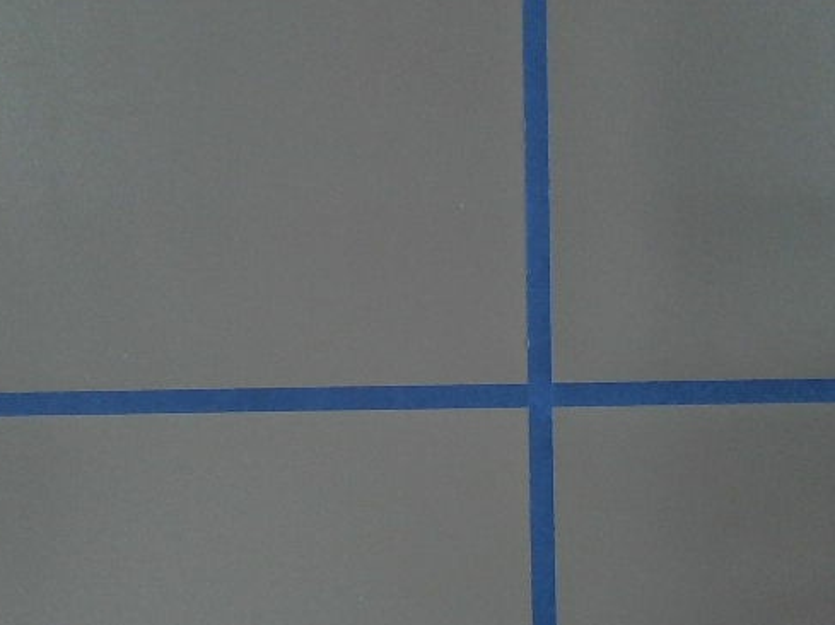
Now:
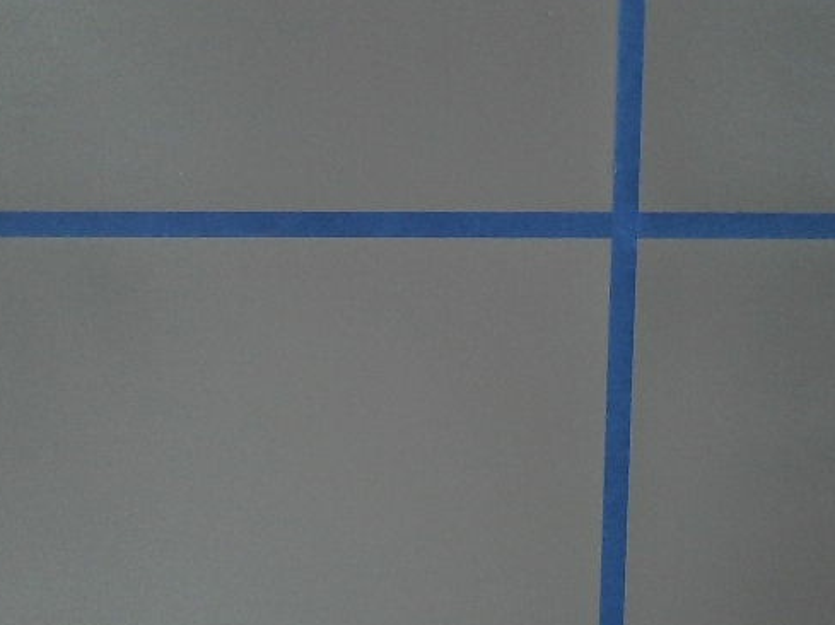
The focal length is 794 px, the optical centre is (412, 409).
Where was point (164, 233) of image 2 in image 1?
[112, 410]
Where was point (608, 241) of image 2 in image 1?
[525, 410]
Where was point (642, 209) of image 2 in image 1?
[555, 380]
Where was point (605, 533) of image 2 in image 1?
out of view
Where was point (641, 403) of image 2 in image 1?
[563, 563]
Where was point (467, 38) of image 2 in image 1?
[387, 230]
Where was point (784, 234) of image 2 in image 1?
[690, 401]
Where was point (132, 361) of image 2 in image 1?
[81, 529]
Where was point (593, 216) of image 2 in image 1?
[510, 387]
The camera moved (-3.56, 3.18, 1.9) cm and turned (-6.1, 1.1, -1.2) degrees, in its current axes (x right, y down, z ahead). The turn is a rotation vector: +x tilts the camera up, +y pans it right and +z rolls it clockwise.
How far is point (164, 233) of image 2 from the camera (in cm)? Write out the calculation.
Same point in image 1: (112, 410)
Lens distortion: small
Without the rotation = (112, 410) rotated by (6.1, -1.1, 1.2) degrees = (94, 318)
Disparity in y = 318 - 233 = 85 px
Pixels from centre = 318 - 409 = -91 px
Depth = (focal length * move down - pixels from centre * move ahead) / disparity = (794 * 3.18 - (-91) * 1.9) / 85 = (2524.92 - (-172.9)) / 85 = 2697.82 / 85 = 31.7 cm
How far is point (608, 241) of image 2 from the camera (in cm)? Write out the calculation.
Same point in image 1: (525, 410)
Lens distortion: small
Without the rotation = (525, 410) rotated by (6.1, -1.1, 1.2) degrees = (511, 327)
Disparity in x = 511 - 608 = -97 px
Pixels from centre = 511 - 412 = 99 px
Depth = (focal length * move right - pixels from centre * move ahead) / disparity = (794 * (-3.56) - 99 * 1.9) / (-97) = (-2826.64 - 188.1) / (-97) = -3014.74 / (-97) = 31.1 cm
